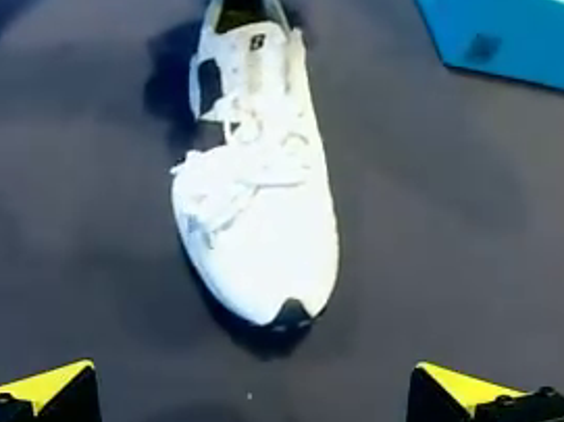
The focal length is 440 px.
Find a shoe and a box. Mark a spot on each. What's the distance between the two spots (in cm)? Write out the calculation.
Shoe: at (252, 200), depth ≈ 28.3 cm
Box: at (498, 28), depth ≈ 42.4 cm
Gap in the image plane ≈ 35.2 cm
Depth gap = 42.4 − 28.3 = 14.1 cm
Distance = √(gap in the image plane² + depth gap²) = √(35.2² + 14.1²) = 37.9 cm
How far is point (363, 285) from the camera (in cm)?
34.5
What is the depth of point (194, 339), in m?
0.312
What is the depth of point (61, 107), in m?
0.404
